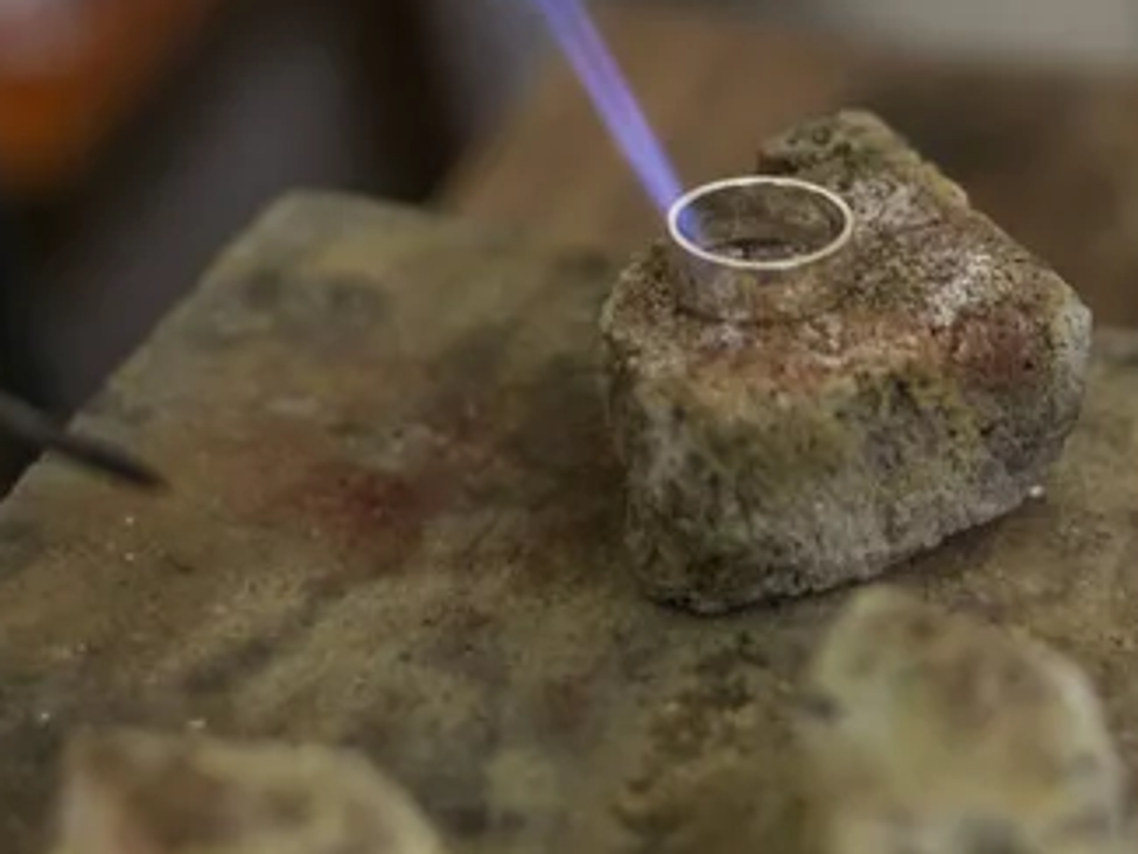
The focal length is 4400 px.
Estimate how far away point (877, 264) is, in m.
0.491
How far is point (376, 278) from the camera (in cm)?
54.7
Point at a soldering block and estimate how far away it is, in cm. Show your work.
Pixel: (842, 390)
Endpoints: (625, 540), (1034, 257)
Size in the image = √((1034 − 625)² + (540 − 257)²) = 497 px
Physical size ≈ 5.4 cm
Depth = focal length × physical size / size in the image = 4400 × 5.4 / 497 = 47.8 cm
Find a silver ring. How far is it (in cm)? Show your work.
Pixel: (761, 250)
Endpoints: (674, 253), (852, 236)
Size in the image = √((852 − 674)² + (253 − 236)²) = 179 px
Physical size ≈ 2.0 cm
Depth = focal length × physical size / size in the image = 4400 × 2.0 / 179 = 49.2 cm
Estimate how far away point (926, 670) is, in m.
0.441
